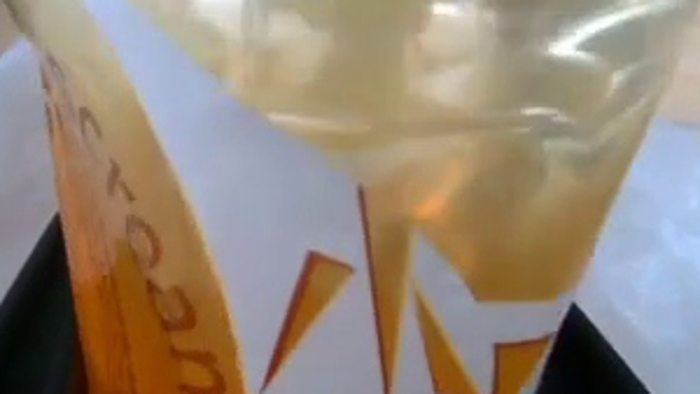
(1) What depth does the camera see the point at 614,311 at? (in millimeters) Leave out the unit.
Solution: 208
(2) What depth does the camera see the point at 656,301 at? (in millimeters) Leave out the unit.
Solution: 208
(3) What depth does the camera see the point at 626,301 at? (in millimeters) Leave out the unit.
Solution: 207
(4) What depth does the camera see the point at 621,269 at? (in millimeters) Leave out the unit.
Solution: 206
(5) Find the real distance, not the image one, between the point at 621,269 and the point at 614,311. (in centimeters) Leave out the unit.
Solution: 1.1
